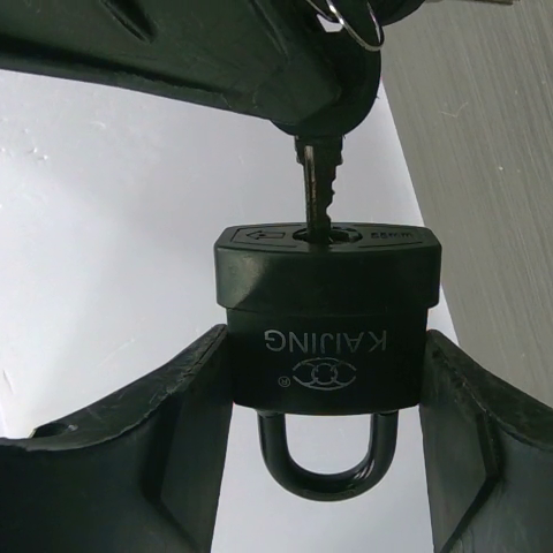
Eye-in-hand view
In the real scene, the key at x=317, y=150 and the padlock at x=327, y=304 are separated by 3.6cm, point to point.
The estimated width of the padlock at x=327, y=304 is 5.1cm.
The estimated depth of the padlock at x=327, y=304 from the camera is 11.9cm.
